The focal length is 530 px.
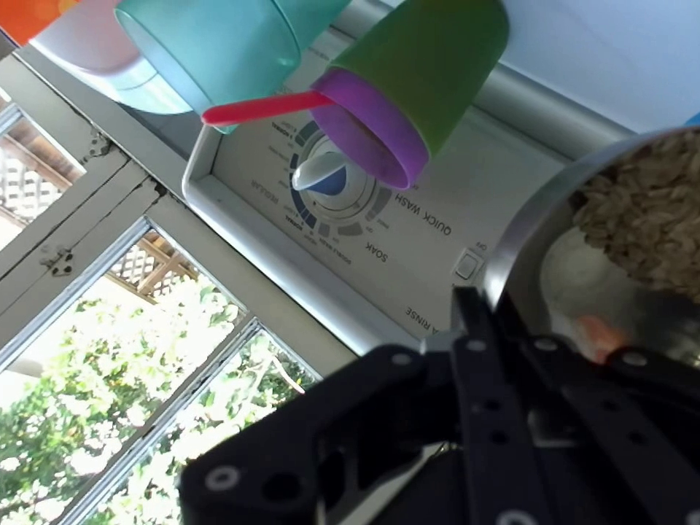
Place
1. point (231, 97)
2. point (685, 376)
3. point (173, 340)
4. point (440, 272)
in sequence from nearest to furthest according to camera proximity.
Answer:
point (685, 376), point (231, 97), point (440, 272), point (173, 340)

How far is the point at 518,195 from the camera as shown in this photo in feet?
1.08

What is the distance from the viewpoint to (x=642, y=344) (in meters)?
0.20

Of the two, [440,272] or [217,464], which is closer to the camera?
[217,464]

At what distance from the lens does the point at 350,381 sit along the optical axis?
0.365 feet

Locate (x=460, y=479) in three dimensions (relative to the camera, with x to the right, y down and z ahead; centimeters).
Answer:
(1.8, 3.5, 8.5)

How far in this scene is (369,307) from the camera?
1.282ft

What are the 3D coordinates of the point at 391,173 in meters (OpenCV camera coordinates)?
(0.025, -0.053, 0.315)

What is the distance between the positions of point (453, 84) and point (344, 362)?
439mm

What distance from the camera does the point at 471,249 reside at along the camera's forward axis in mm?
345

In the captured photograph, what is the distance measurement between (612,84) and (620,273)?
131 mm

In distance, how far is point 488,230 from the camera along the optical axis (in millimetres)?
338

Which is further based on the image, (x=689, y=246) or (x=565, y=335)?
(x=565, y=335)

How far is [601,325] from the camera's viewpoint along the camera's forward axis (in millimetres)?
200

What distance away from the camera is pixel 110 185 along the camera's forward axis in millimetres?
872

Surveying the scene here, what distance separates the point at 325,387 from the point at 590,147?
0.870 feet

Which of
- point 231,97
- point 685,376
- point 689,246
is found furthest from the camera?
point 231,97

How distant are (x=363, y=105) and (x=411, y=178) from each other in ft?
0.16

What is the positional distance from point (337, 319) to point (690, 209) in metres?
0.27

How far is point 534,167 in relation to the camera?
32.7 cm

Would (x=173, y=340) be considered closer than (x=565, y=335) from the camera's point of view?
No

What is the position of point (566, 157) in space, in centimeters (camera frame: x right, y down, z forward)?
(13.3, -6.5, 32.3)

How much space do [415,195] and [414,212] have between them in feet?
0.04
